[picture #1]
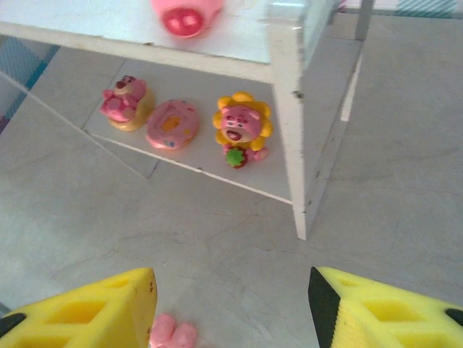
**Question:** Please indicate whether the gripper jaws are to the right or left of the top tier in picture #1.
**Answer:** right

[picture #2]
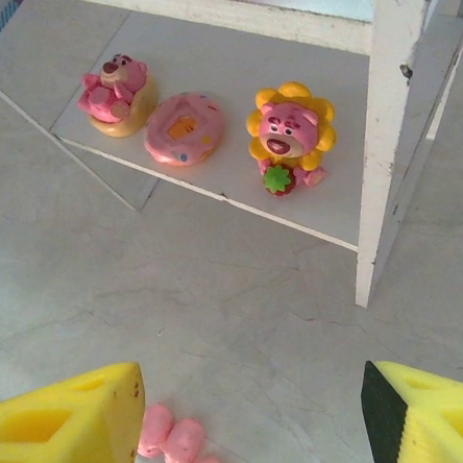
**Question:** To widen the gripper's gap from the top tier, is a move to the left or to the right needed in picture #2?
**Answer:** left

